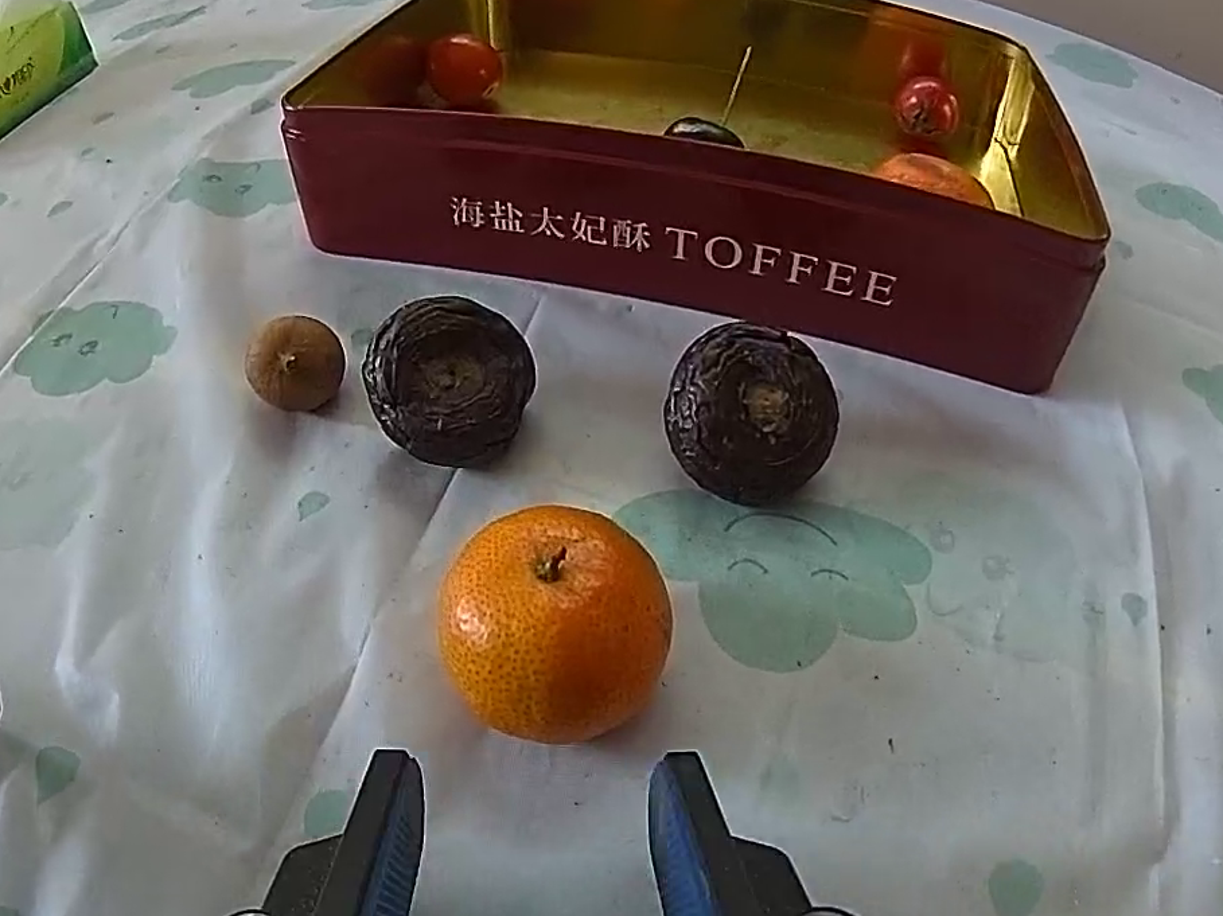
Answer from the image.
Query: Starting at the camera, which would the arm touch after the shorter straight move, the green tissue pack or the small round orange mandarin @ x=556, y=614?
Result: the small round orange mandarin
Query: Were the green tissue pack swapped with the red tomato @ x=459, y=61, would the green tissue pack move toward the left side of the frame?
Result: no
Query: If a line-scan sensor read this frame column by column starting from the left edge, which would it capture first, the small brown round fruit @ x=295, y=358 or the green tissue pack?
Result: the green tissue pack
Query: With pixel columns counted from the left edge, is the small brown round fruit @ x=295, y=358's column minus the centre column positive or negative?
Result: negative
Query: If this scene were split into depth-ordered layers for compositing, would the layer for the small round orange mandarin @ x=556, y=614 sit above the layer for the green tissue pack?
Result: yes
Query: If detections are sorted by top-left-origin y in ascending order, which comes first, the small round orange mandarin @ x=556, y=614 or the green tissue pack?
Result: the green tissue pack
